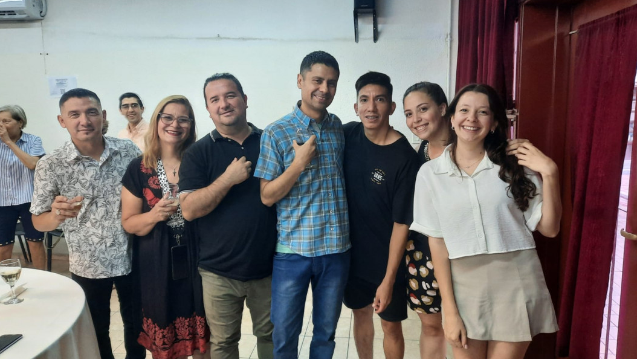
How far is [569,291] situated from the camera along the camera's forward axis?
5.45 ft

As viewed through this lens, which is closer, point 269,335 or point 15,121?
point 269,335

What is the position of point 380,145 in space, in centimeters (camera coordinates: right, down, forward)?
(26, -14, 171)

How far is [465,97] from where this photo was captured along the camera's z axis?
1364 millimetres

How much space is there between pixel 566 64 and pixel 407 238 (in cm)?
105

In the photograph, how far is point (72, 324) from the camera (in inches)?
50.9

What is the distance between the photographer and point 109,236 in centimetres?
185

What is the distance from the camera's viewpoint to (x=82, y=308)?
140 centimetres

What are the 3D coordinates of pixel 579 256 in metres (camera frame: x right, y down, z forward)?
(1.04, 0.31, 1.61)

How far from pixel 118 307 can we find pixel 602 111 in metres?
3.07

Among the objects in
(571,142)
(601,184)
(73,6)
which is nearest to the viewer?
(601,184)

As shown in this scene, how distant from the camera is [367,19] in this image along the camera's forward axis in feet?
9.33

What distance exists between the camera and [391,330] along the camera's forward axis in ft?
6.10

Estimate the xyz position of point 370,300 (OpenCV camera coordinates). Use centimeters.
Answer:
(24, 56, 187)

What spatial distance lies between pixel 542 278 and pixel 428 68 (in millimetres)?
1814

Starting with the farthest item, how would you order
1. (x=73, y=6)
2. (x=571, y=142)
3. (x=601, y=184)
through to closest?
(x=73, y=6) → (x=571, y=142) → (x=601, y=184)

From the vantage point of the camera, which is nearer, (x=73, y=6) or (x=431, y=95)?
(x=431, y=95)

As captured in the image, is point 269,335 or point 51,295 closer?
point 51,295

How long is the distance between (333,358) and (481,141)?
1467 mm

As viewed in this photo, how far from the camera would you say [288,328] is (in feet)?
5.60

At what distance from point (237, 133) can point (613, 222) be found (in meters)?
1.49

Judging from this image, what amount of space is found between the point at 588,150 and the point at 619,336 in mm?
685

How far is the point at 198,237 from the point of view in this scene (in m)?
1.78
